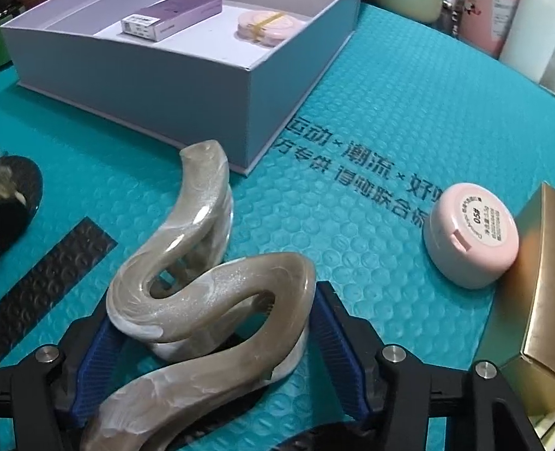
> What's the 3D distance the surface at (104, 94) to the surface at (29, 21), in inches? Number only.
5.1
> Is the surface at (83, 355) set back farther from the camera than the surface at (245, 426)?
no
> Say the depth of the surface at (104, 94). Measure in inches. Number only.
6.4
